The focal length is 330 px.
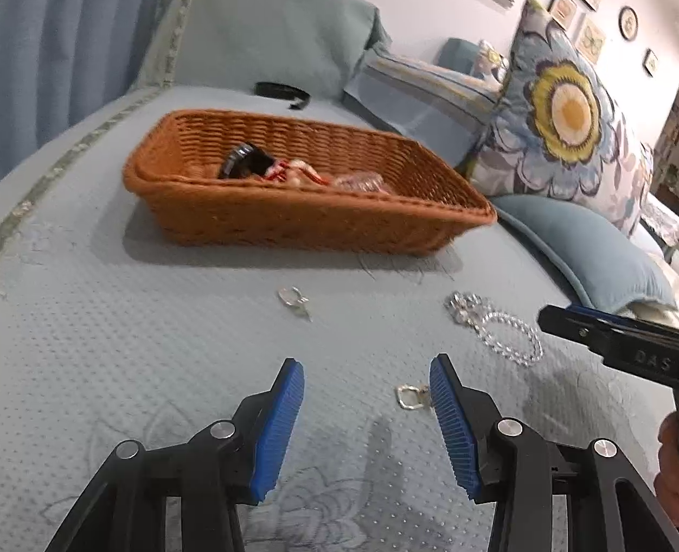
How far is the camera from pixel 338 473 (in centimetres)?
13.0

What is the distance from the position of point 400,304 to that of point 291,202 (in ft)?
0.34

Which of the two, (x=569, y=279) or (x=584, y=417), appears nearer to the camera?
(x=584, y=417)

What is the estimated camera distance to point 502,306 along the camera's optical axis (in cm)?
26.8

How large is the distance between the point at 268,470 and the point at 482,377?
0.17m

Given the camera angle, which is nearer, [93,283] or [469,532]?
[469,532]

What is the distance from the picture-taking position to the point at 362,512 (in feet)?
0.38

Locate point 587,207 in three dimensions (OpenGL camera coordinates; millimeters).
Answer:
(468, 136, -497)

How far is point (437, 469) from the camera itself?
0.456 ft

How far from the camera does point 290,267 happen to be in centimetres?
23.4

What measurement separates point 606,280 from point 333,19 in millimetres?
1172

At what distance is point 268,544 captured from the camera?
98 millimetres

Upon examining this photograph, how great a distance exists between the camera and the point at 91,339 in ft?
0.47

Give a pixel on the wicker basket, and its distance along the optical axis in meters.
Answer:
[282,217], 0.217 meters

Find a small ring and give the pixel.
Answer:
(410, 397)

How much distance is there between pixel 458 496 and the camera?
0.421 ft

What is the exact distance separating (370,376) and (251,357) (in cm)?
6.5

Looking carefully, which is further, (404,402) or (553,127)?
(553,127)

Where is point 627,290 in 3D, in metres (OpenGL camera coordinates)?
(0.420, -0.019, -0.355)
